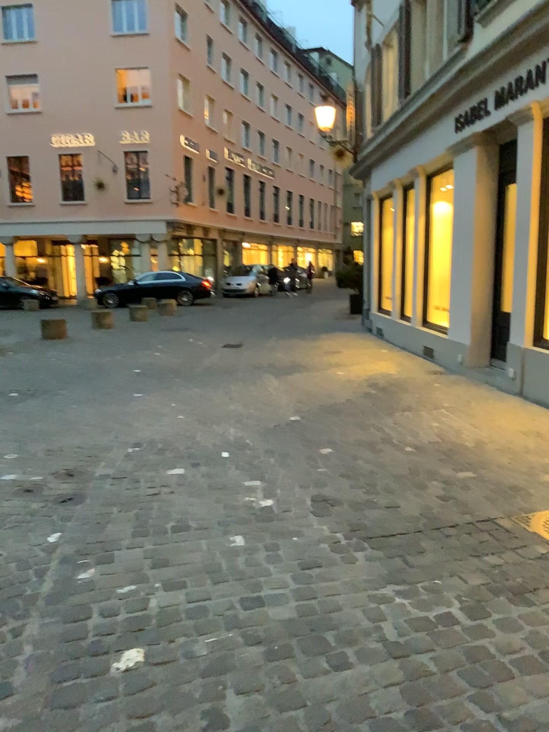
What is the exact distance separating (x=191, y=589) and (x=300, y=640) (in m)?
0.56

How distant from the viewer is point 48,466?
4.11 meters

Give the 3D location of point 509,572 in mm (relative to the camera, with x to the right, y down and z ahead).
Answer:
(982, 891, 2520)

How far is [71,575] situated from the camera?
2.63 meters

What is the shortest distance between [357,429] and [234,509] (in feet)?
5.74

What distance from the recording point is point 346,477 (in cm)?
376

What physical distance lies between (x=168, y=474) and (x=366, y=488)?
1.27m

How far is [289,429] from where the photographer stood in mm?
4926

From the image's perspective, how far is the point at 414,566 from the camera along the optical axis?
2.61 meters

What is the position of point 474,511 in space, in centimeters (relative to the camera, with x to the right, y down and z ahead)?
(105, 80, 314)

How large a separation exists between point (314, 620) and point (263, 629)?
194 millimetres

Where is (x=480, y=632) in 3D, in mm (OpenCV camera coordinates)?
(725, 960, 2119)

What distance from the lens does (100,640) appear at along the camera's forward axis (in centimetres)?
215

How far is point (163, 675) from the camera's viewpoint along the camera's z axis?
77.6 inches

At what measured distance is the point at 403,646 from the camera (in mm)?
2062

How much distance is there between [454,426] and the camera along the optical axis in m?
4.75

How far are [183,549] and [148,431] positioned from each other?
2172mm
